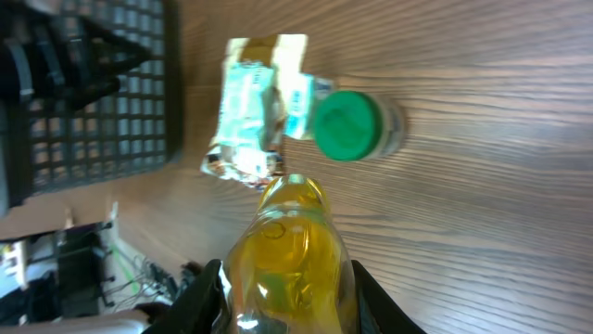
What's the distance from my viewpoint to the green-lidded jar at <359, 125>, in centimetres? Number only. 26.6
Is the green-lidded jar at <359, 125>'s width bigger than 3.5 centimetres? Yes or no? Yes.
